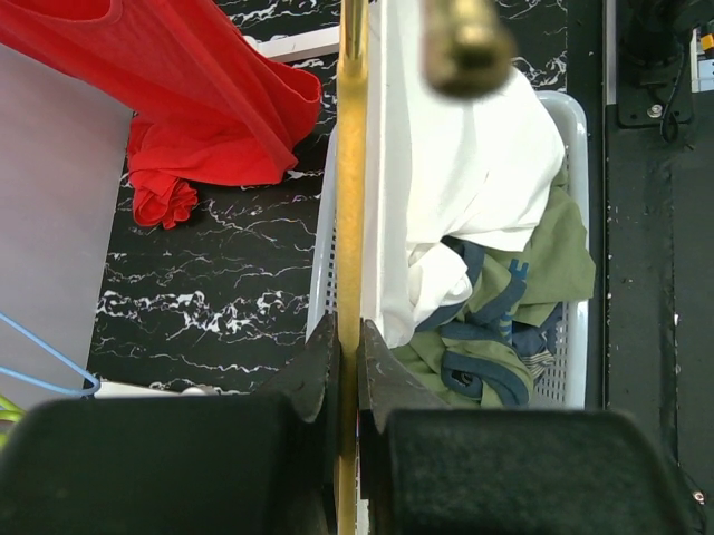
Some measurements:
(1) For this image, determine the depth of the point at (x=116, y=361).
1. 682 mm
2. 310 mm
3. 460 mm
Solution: 1. 682 mm
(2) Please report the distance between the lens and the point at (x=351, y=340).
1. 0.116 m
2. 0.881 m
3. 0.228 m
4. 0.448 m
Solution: 1. 0.116 m
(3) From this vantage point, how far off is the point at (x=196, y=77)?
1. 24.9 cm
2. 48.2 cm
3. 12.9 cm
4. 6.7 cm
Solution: 2. 48.2 cm
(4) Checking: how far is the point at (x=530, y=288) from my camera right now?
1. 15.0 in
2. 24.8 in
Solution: 1. 15.0 in
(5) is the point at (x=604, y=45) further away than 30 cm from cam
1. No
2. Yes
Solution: 2. Yes
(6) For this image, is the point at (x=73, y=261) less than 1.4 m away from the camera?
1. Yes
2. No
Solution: 1. Yes
